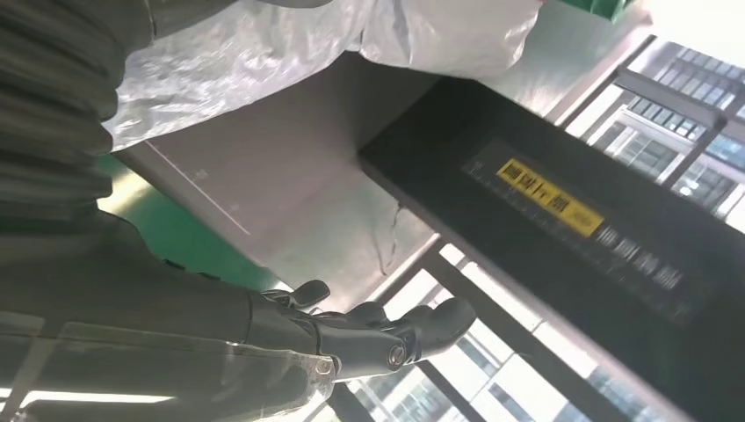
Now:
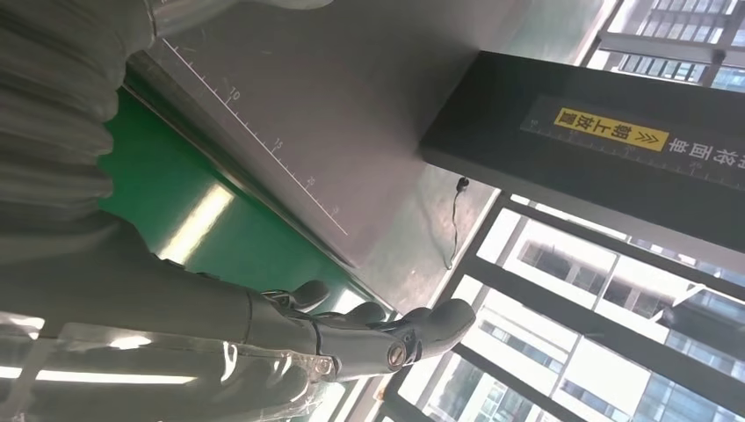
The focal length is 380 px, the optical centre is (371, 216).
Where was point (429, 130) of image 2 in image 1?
[372, 142]
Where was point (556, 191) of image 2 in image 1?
[474, 248]
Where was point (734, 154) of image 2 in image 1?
[656, 261]
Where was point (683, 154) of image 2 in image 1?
[608, 247]
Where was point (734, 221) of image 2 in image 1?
[631, 334]
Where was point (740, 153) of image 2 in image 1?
[662, 262]
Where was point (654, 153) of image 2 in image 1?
[581, 237]
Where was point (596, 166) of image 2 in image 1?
[522, 234]
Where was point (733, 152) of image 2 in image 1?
[656, 259]
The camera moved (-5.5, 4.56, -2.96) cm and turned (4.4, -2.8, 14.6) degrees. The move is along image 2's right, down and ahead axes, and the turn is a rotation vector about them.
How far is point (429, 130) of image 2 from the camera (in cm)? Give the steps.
Same point in image 1: (372, 142)
Lens distortion: small
With the camera's turn undone = (372, 142) rotated by (-4.4, 2.8, -14.6) degrees = (375, 171)
Disparity in x = 375 - 429 = -54 px
Pixels from centre = 375 - 371 = 4 px
Depth = (focal length * move right - pixels from centre * move ahead) / disparity = (380 * (-5.5) - 4 * (-2.96)) / (-54) = (-2090 - (-11.84)) / (-54) = -2078.16 / (-54) = 38.5 cm
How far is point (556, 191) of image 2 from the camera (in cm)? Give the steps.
Same point in image 1: (474, 248)
Lens distortion: small
With the camera's turn undone = (474, 248) rotated by (-4.4, 2.8, -14.6) degrees = (503, 248)
Disparity in y = 248 - 191 = 57 px
Pixels from centre = 248 - 216 = 32 px
Depth = (focal length * move down - pixels from centre * move ahead) / disparity = (380 * 4.56 - 32 * (-2.96)) / 57 = (1732.8 - (-94.72)) / 57 = 1827.52 / 57 = 32.1 cm
